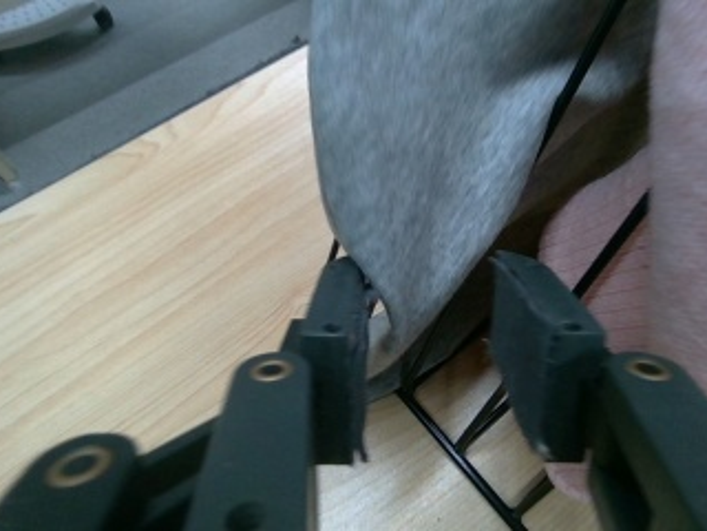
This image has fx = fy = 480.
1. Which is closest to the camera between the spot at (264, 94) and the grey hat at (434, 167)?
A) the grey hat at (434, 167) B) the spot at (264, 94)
A
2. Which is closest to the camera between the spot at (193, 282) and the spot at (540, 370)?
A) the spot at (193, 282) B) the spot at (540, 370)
B
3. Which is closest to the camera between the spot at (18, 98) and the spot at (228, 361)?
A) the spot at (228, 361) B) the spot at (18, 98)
A
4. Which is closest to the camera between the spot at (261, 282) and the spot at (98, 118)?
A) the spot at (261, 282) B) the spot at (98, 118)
A
